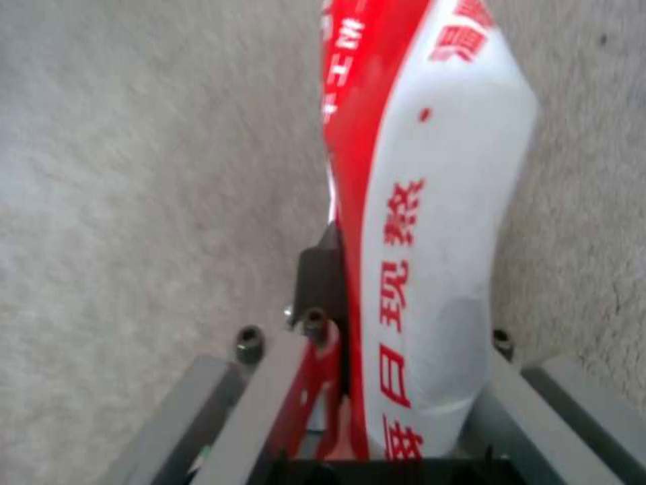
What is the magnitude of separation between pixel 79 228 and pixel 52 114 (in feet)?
0.134

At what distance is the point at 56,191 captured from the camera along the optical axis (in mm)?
148

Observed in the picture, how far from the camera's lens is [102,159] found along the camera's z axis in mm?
147

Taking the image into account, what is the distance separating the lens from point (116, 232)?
14.7 centimetres

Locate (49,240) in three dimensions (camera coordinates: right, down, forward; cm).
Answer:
(-12.5, 0.0, 14.8)

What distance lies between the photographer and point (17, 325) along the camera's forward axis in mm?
150

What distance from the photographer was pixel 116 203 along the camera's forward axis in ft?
0.481

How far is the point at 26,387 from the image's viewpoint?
0.490 feet

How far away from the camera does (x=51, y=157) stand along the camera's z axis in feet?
0.486

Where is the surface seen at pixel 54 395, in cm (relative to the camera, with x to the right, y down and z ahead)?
(-12.3, 5.3, 14.9)

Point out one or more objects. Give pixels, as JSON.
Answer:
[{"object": "red-and-white packet", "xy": [431, 222]}]

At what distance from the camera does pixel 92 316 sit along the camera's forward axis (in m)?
0.147

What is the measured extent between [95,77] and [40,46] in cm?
2.8

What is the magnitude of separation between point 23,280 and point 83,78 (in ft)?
0.245
